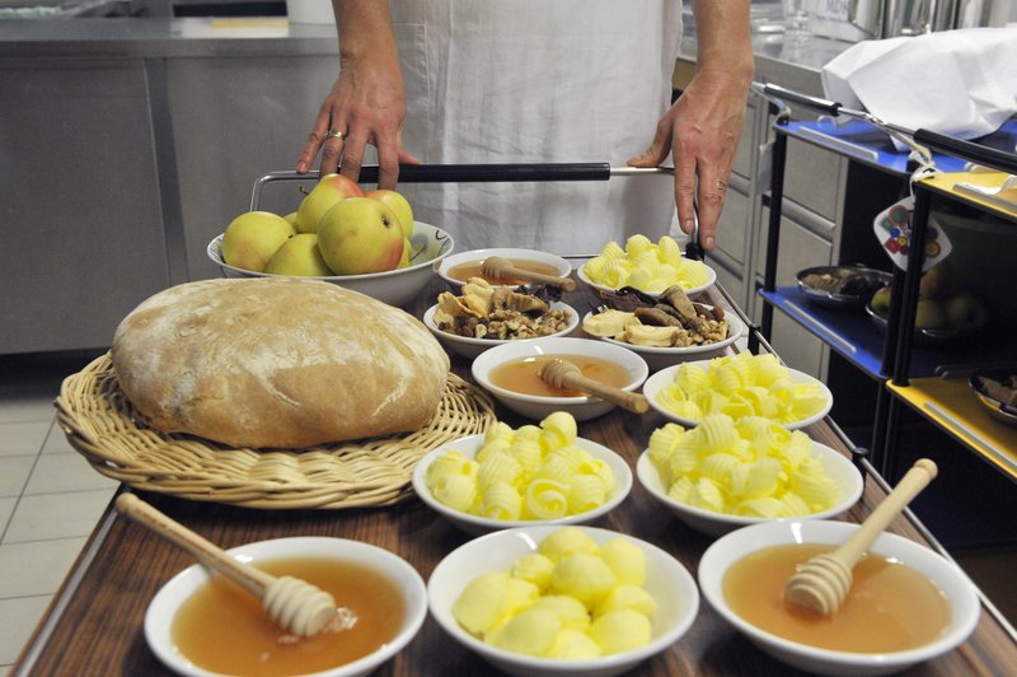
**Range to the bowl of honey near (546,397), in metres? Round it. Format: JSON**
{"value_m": 1.3}

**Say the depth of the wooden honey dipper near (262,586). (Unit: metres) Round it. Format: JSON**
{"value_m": 1.0}

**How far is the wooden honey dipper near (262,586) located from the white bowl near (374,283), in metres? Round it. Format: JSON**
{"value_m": 0.6}

